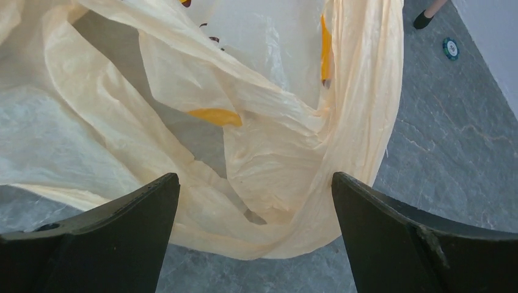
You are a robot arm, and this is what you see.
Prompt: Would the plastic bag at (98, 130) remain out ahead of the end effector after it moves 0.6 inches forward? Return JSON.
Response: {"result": true}

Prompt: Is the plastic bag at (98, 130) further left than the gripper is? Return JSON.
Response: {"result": true}

